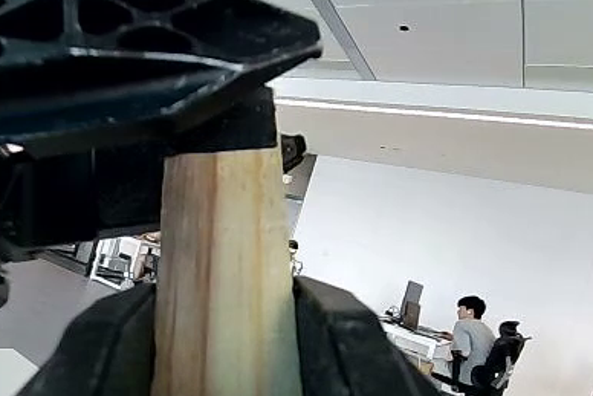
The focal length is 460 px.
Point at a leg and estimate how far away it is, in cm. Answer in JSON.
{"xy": [216, 219], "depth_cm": 8.6}
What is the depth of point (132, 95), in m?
0.081
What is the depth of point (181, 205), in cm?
8.9
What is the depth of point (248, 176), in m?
0.087
